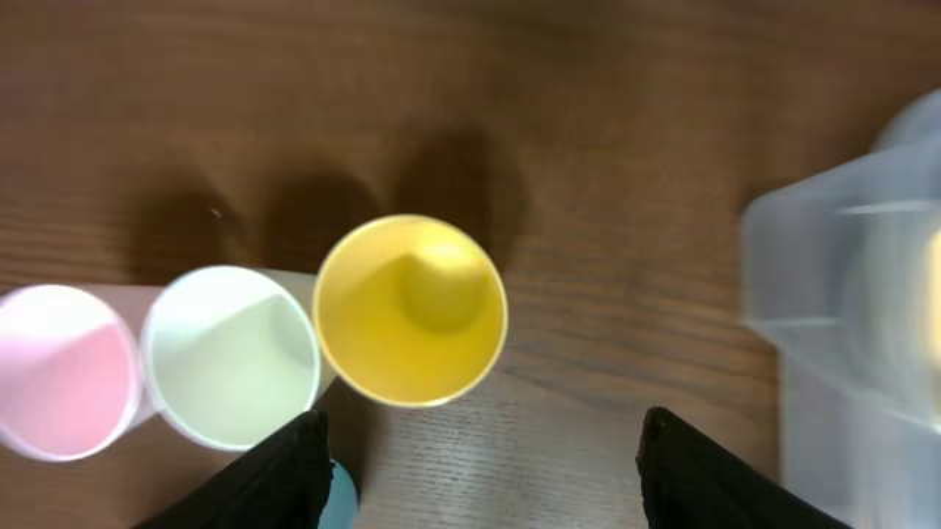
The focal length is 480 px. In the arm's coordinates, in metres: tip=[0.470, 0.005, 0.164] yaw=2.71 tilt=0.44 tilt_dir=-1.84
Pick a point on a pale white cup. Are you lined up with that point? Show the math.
Pale white cup: at (230, 350)
Going straight down, the gripper lands at: (489, 344)
Gap right in the image ≈ -0.131 m
Gap up in the image ≈ -0.013 m
Image right, in the arm's axes = (cos(yaw), sin(yaw)) = (cos(2.71), sin(2.71)) = (-0.908, 0.418)
Image up, in the arm's axes = (-sin(yaw), cos(yaw)) = (-0.418, -0.908)
Move = gap right × image right + gap up × image up = -0.131 × (-0.908, 0.418) + (-0.013) × (-0.418, -0.908) = (0.124, -0.043) m
Target = tip + move = (0.470, 0.005) + (0.124, -0.043) = (0.594, -0.038) m
Distance to move = √(0.124² + (-0.043)²) = 0.131 m
Lined up (within 0.02 m)? 0.131 ≥ 0.02, so no
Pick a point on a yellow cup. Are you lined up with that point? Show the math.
Yellow cup: at (409, 294)
Going straight down, the gripper lands at: (489, 344)
Gap right in the image ≈ -0.049 m
Gap up in the image ≈ 0.013 m
Image right, in the arm's axes = (cos(yaw), sin(yaw)) = (cos(2.71), sin(2.71)) = (-0.908, 0.418)
Image up, in the arm's axes = (-sin(yaw), cos(yaw)) = (-0.418, -0.908)
Move = gap right × image right + gap up × image up = -0.049 × (-0.908, 0.418) + 0.013 × (-0.418, -0.908) = (0.039, -0.032) m
Target = tip + move = (0.470, 0.005) + (0.039, -0.032) = (0.509, -0.027) m
Distance to move = √(0.039² + (-0.032)²) = 0.050 m
Lined up (within 0.02 m)? 0.050 ≥ 0.02, so no
